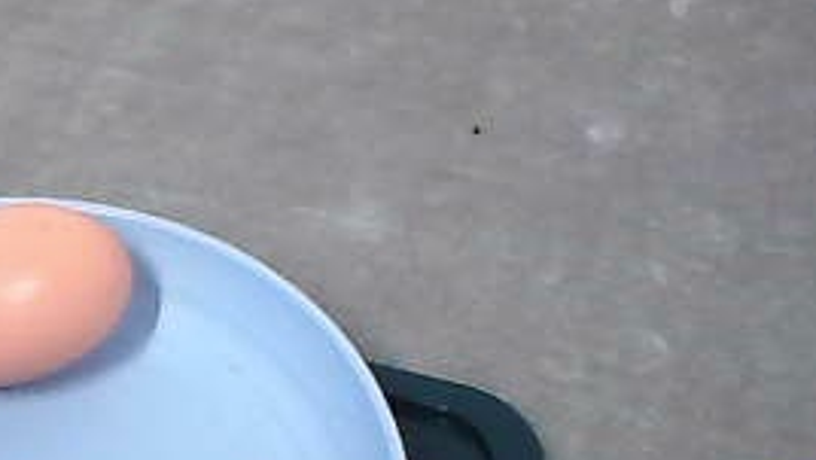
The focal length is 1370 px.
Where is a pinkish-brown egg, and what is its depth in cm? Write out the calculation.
Location: (22, 284)
Opposite edges: (10, 205), (10, 385)
Apparent span = 385 - 205 = 180 px
Real span ≈ 4.3 cm
Distance = focal length × real span / apparent span = 1370 × 4.3 / 180 = 32.7 cm
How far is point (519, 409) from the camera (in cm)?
35.3
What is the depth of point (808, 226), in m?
0.408
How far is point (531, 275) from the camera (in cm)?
39.0
